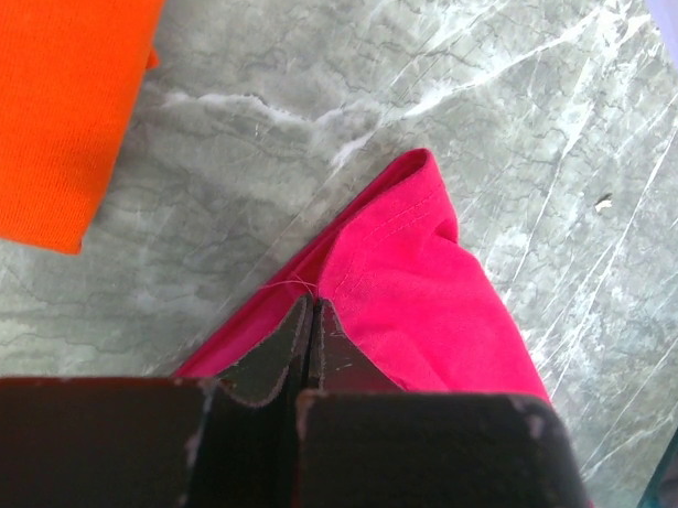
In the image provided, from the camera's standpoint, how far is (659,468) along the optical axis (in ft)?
1.71

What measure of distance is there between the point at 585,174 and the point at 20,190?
268 millimetres

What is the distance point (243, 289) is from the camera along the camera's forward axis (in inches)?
6.48

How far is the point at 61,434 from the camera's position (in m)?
0.03

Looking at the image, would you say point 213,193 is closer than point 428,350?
Yes

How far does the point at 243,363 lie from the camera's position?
0.09 meters

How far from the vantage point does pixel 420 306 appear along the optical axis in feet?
0.65

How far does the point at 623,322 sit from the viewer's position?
1.119 ft

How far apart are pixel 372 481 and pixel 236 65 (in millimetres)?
137

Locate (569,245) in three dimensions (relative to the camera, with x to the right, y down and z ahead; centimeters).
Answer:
(14.3, -0.5, 26.7)

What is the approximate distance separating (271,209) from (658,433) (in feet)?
1.78

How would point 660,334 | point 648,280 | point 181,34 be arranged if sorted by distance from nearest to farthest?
point 181,34 → point 648,280 → point 660,334

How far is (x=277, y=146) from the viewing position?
15.3 cm

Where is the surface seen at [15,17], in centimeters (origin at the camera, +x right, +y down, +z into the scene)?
(-5.8, -4.3, 7.7)

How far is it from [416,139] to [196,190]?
9.3cm

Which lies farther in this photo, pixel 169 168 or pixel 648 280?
pixel 648 280

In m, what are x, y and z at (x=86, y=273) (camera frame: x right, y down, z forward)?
(-0.080, 0.006, 0.135)

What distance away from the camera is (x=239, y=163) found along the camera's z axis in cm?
14.8

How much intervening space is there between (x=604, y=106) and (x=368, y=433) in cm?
27.2

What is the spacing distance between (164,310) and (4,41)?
0.10 meters

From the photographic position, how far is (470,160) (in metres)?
0.20

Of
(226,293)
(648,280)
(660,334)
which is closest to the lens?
(226,293)

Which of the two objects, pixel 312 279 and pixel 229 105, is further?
pixel 312 279
